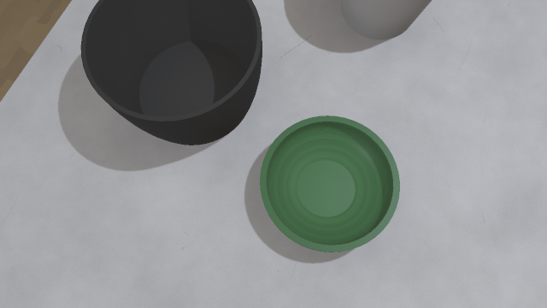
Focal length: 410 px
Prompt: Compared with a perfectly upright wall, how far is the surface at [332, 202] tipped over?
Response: around 90°

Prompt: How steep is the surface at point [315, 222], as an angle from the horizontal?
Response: around 24°

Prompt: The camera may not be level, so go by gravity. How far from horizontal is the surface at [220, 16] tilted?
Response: around 81°

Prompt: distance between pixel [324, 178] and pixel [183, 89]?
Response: around 0.130 meters

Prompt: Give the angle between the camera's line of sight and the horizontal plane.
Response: around 73°

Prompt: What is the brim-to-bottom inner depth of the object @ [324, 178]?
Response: around 0.023 meters

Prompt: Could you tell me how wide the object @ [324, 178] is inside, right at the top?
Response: around 0.085 meters

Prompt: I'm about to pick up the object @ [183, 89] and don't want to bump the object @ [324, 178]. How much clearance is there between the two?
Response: around 0.029 meters

